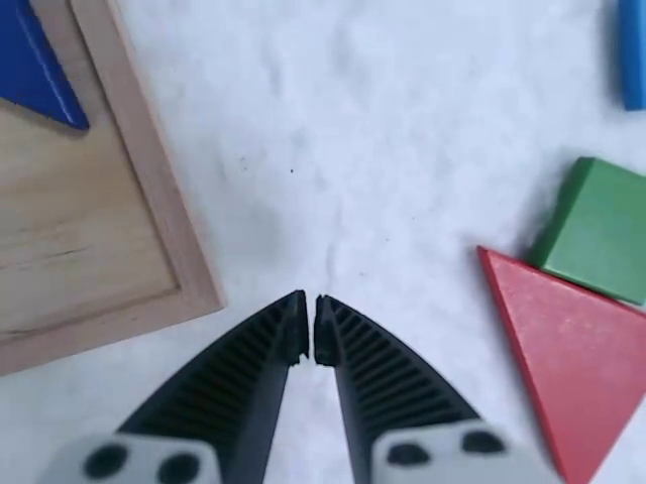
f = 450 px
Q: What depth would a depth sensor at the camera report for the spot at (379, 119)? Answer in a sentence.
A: The spot at (379, 119) is at a depth of 14cm.
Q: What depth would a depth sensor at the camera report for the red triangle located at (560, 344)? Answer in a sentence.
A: The red triangle located at (560, 344) is at a depth of 14cm.
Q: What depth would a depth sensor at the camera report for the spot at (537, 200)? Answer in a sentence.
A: The spot at (537, 200) is at a depth of 14cm.
